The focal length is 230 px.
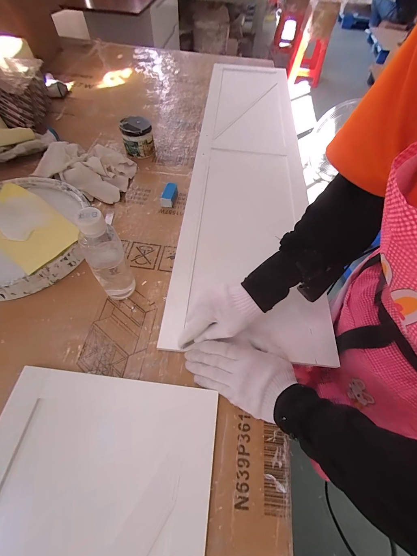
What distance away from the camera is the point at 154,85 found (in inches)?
34.45

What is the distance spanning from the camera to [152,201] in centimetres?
56.7

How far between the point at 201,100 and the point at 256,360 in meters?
0.876

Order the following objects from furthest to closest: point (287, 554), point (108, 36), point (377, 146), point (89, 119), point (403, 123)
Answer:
point (108, 36) → point (89, 119) → point (287, 554) → point (377, 146) → point (403, 123)

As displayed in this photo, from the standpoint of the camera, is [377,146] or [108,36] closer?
[377,146]

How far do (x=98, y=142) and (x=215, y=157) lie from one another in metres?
0.347

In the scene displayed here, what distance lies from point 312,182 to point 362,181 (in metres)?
1.643

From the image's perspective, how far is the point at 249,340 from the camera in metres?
0.377

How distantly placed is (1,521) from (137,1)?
7.728 feet

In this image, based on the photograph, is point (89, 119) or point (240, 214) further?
point (89, 119)

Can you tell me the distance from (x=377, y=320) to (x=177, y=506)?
1.183 ft

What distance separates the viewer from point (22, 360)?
362mm

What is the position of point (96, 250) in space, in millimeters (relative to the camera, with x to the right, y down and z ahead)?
(-172, -42, 359)

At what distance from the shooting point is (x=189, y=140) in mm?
702

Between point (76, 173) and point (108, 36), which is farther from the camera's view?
point (108, 36)

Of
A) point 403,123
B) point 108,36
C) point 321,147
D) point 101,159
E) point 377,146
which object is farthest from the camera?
point 321,147

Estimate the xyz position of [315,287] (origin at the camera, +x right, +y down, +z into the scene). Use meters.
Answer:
(0.164, 0.015, 0.360)

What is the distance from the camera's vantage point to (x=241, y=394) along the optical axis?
0.327m

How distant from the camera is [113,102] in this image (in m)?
0.805

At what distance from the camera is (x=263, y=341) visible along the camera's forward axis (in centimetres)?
37.4

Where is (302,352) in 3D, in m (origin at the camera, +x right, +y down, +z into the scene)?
(0.155, 0.124, 0.387)

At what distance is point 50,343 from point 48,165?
1.377 feet

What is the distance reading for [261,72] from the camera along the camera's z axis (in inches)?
36.55
